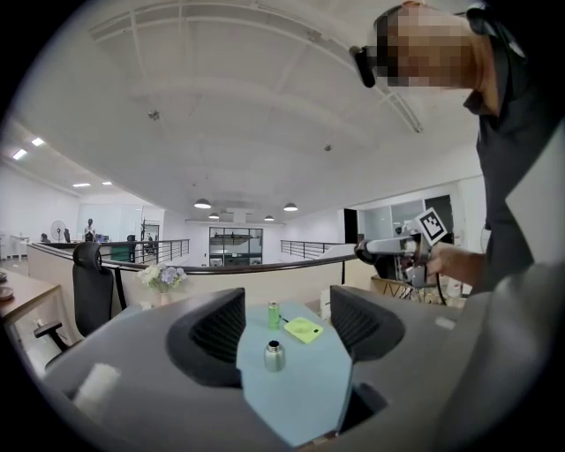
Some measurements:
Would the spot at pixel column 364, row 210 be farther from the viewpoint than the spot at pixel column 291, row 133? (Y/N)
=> Y
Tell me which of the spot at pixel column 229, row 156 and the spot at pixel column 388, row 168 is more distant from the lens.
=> My answer is the spot at pixel column 229, row 156.
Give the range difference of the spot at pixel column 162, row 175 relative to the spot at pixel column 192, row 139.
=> Close to 0.7m.
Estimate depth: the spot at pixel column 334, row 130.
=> I'd say 2.6m.
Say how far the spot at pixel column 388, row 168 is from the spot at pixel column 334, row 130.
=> Around 1.7m.
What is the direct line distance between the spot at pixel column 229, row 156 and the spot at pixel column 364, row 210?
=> approx 5.4m
